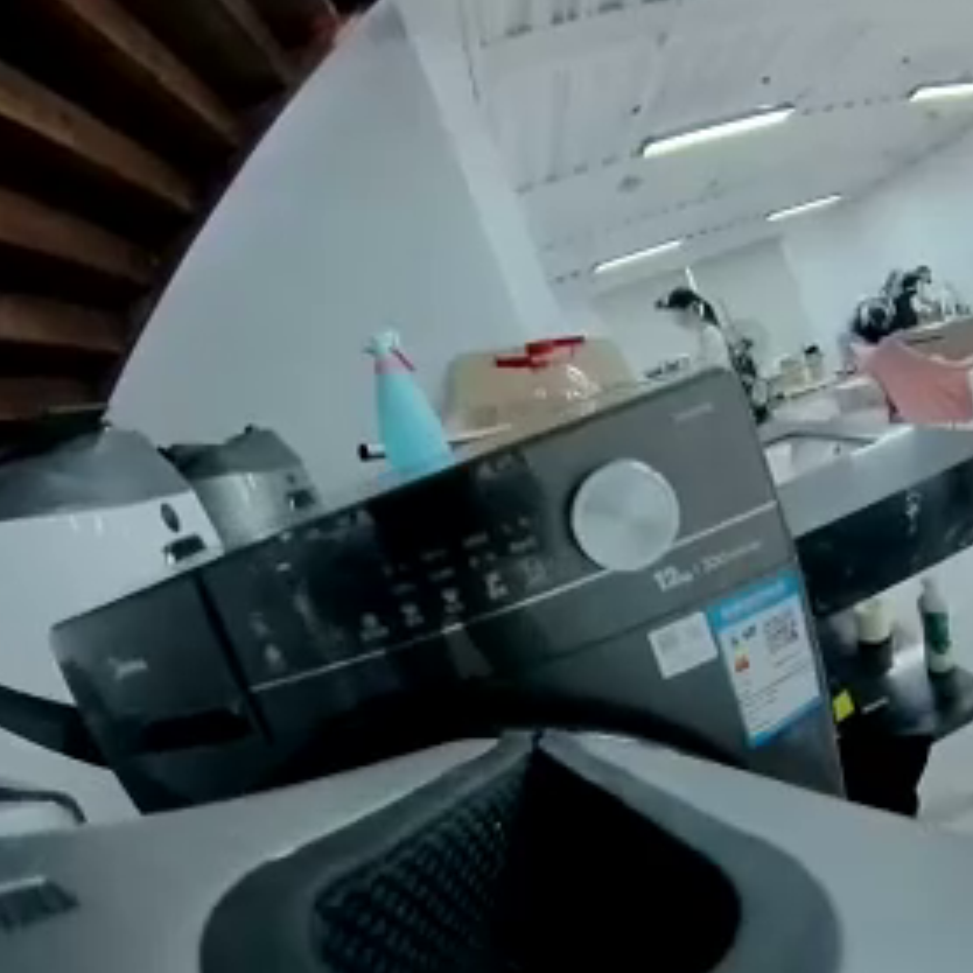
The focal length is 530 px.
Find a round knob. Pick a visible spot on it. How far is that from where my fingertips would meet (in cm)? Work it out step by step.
Where the fingertips would meet: at (501, 723), depth ≈ 10.7 cm
Round knob: at (621, 505), depth ≈ 30.5 cm
Forward = object depth - fingertip depth = 30.5 - 10.7 = 19.8 cm
Right of the fingertips ≈ 5.8 cm
Down from the fingertips ≈ -3.5 cm
Distance = √(forward² + right² + down²) = √(19.8² + 5.8² + (-3.5)²) = 20.9 cm
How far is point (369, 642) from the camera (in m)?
0.322
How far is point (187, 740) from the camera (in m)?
0.339
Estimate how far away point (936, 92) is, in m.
3.098
